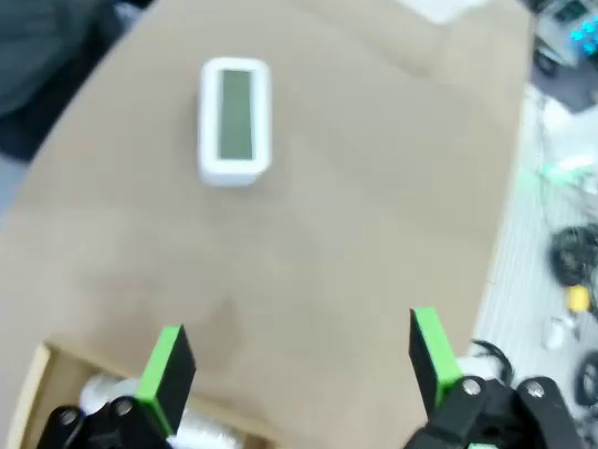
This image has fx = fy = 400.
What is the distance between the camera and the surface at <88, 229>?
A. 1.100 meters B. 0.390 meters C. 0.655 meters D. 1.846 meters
B. 0.390 meters
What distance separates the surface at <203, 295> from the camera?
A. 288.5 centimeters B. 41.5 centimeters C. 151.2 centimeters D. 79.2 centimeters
B. 41.5 centimeters
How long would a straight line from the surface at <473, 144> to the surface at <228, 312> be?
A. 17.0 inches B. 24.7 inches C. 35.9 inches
A. 17.0 inches
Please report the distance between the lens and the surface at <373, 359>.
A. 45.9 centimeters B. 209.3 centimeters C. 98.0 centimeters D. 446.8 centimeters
A. 45.9 centimeters
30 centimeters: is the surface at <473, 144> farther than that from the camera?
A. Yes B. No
A. Yes
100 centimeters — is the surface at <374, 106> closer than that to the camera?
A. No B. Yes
B. Yes
